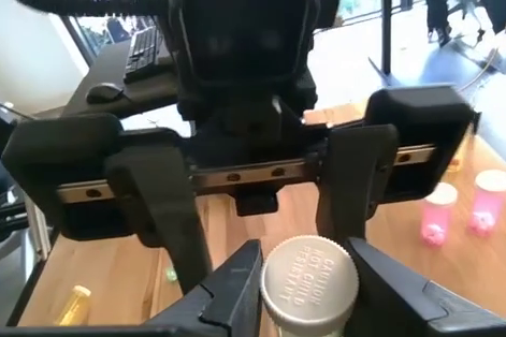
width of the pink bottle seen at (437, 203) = 22 millimeters
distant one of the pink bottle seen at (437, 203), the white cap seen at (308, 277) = the pink bottle
